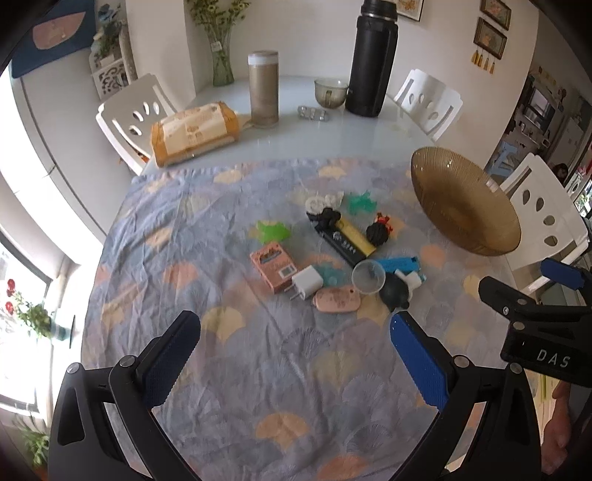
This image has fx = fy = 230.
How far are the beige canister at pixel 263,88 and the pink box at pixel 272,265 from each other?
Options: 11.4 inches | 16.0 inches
16.0 inches
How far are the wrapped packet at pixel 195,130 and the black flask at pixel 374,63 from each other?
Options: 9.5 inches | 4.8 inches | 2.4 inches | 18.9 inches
18.9 inches
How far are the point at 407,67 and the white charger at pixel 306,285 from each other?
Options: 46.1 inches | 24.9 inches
46.1 inches
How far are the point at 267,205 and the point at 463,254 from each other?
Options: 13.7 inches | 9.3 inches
13.7 inches
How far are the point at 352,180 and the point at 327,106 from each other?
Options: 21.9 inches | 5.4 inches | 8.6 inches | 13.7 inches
13.7 inches
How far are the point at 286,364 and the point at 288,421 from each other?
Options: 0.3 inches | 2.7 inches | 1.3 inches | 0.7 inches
2.7 inches
